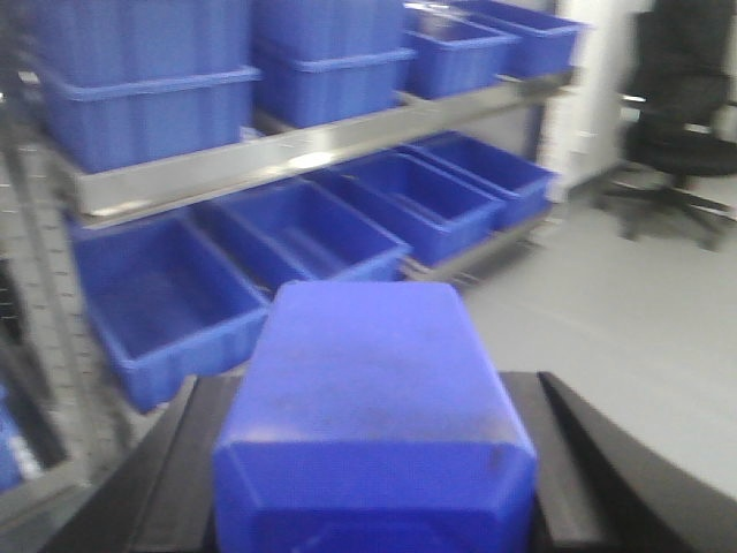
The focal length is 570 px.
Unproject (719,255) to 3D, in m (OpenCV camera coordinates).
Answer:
(1.779, -0.019, 2.903)

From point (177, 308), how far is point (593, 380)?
1.468 metres

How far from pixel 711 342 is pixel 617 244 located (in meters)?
0.805

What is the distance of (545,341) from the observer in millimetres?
2262

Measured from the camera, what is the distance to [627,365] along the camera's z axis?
215.8cm

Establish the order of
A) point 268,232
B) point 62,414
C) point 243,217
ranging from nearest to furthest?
point 62,414 < point 243,217 < point 268,232

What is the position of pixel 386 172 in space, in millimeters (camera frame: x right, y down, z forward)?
(78, -356, 2336)

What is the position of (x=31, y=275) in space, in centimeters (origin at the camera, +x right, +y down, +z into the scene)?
(-58.9, 3.0, 100.9)

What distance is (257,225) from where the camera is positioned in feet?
6.009

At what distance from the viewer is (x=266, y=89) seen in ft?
3.291

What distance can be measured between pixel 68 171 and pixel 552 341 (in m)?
1.863

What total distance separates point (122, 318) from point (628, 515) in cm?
163.6

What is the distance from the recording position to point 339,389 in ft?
0.274

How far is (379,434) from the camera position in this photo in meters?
0.074

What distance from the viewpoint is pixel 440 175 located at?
89.01 inches

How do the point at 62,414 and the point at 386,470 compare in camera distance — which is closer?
the point at 386,470

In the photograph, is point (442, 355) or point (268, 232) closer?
point (442, 355)

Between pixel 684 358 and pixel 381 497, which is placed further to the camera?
pixel 684 358

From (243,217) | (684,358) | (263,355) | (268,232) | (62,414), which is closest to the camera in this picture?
(263,355)

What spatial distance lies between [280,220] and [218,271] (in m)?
0.482

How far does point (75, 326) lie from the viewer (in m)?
1.071

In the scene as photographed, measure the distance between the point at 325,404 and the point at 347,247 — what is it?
1.766 m

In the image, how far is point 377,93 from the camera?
40.95 inches
